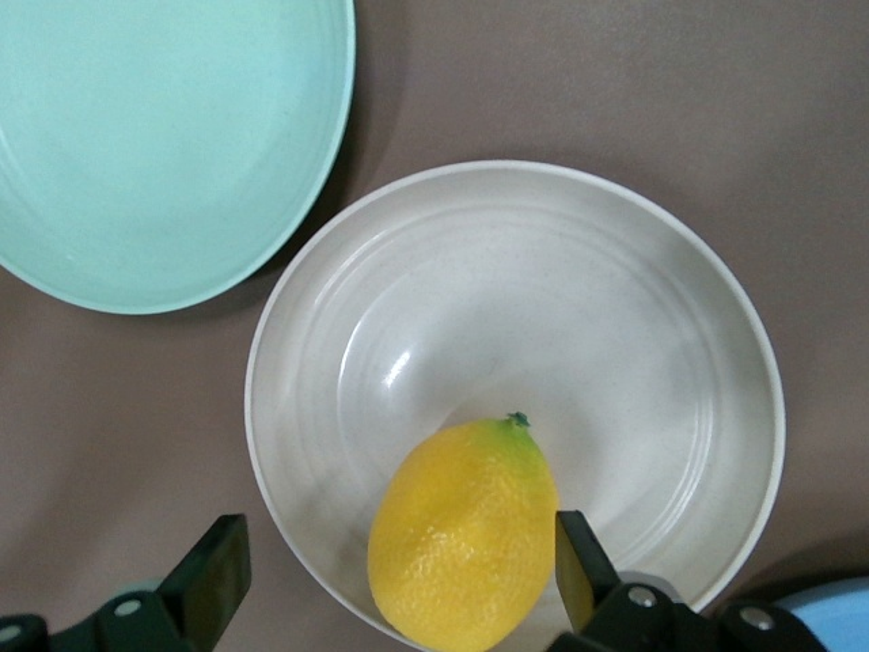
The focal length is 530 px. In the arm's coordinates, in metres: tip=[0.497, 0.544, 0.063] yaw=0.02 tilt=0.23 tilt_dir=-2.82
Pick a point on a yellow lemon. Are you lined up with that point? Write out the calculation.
Yellow lemon: at (466, 530)
Spot straight below the gripper: (404, 516)
Offset right in the picture ~ 0.021 m
Offset up in the picture ~ 0.000 m
Picture right, in the arm's axes = (cos(yaw), sin(yaw)) = (cos(0.02), sin(0.02)) = (1.000, 0.020)
Picture up, in the arm's axes = (-sin(yaw), cos(yaw)) = (-0.020, 1.000)
Move = offset right * picture right + offset up * picture up = 0.021 * (1.000, 0.020) + 0.000 * (-0.020, 1.000) = (0.021, 0.000) m
Target = tip + move = (0.497, 0.544) + (0.021, 0.000) = (0.518, 0.544) m
Distance to move = sqrt(0.021**2 + 0.000**2) = 0.021 m
Lined up (within 0.02 m)? 0.021 >= 0.02, so no
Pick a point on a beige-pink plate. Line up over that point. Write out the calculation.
Beige-pink plate: at (542, 273)
Spot straight below the gripper: (404, 516)
Offset right in the picture ~ 0.040 m
Offset up in the picture ~ 0.072 m
Picture right, in the arm's axes = (cos(yaw), sin(yaw)) = (cos(0.02), sin(0.02)) = (1.000, 0.020)
Picture up, in the arm's axes = (-sin(yaw), cos(yaw)) = (-0.020, 1.000)
Move = offset right * picture right + offset up * picture up = 0.040 * (1.000, 0.020) + 0.072 * (-0.020, 1.000) = (0.039, 0.073) m
Target = tip + move = (0.497, 0.544) + (0.039, 0.073) = (0.536, 0.617) m
Distance to move = sqrt(0.039**2 + 0.073**2) = 0.083 m
Already lined up (within 0.02 m)? 0.083 >= 0.02, so no
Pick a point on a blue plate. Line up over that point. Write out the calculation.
Blue plate: at (831, 622)
Spot straight below the gripper: (404, 516)
Offset right in the picture ~ 0.142 m
Offset up in the picture ~ -0.047 m
Picture right, in the arm's axes = (cos(yaw), sin(yaw)) = (cos(0.02), sin(0.02)) = (1.000, 0.020)
Picture up, in the arm's axes = (-sin(yaw), cos(yaw)) = (-0.020, 1.000)
Move = offset right * picture right + offset up * picture up = 0.142 * (1.000, 0.020) + (-0.047) * (-0.020, 1.000) = (0.143, -0.044) m
Target = tip + move = (0.497, 0.544) + (0.143, -0.044) = (0.640, 0.500) m
Distance to move = sqrt(0.143**2 + (-0.044)**2) = 0.150 m
Already lined up (within 0.02 m)? 0.150 >= 0.02, so no
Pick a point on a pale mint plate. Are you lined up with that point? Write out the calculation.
Pale mint plate: at (148, 136)
Spot straight below the gripper: (404, 516)
Offset right in the picture ~ -0.123 m
Offset up in the picture ~ 0.129 m
Picture right, in the arm's axes = (cos(yaw), sin(yaw)) = (cos(0.02), sin(0.02)) = (1.000, 0.020)
Picture up, in the arm's axes = (-sin(yaw), cos(yaw)) = (-0.020, 1.000)
Move = offset right * picture right + offset up * picture up = -0.123 * (1.000, 0.020) + 0.129 * (-0.020, 1.000) = (-0.126, 0.127) m
Target = tip + move = (0.497, 0.544) + (-0.126, 0.127) = (0.371, 0.671) m
Distance to move = sqrt((-0.126)**2 + 0.127**2) = 0.179 m
Lined up (within 0.02 m)? 0.179 >= 0.02, so no
